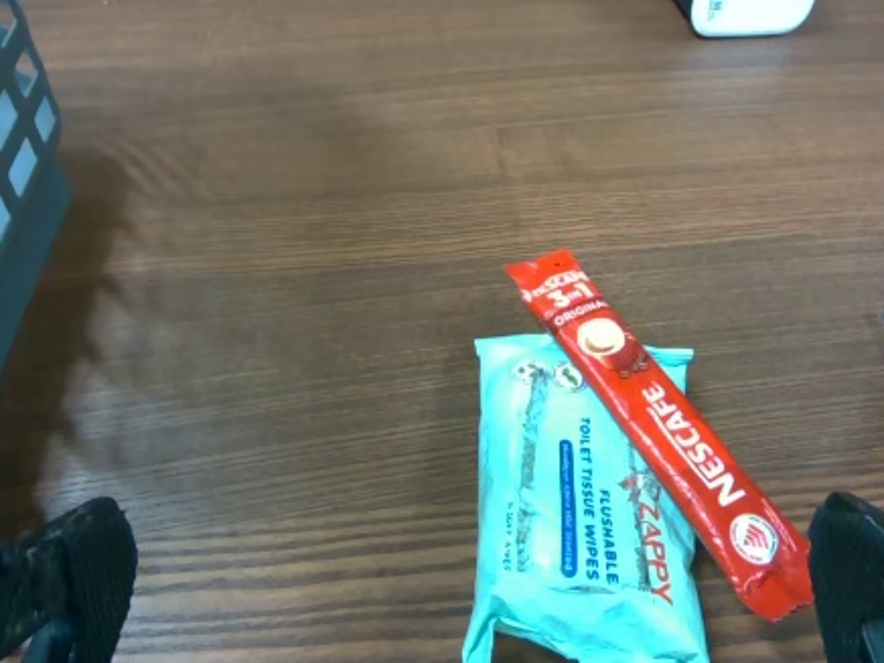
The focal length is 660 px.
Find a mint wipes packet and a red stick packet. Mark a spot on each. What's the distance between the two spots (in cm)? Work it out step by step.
Mint wipes packet: at (586, 591), depth ≈ 18.8 cm
Red stick packet: at (759, 548), depth ≈ 19.8 cm
Offset in the image plane ≈ 5.4 cm
Depth offset = 19.8 − 18.8 = 1.0 cm
Straight-line distance = √(offset in the image plane² + depth offset²) = √(5.4² + 1.0²) = 5.5 cm
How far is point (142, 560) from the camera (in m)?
0.223
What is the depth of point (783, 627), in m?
0.216
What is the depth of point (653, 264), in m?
0.317
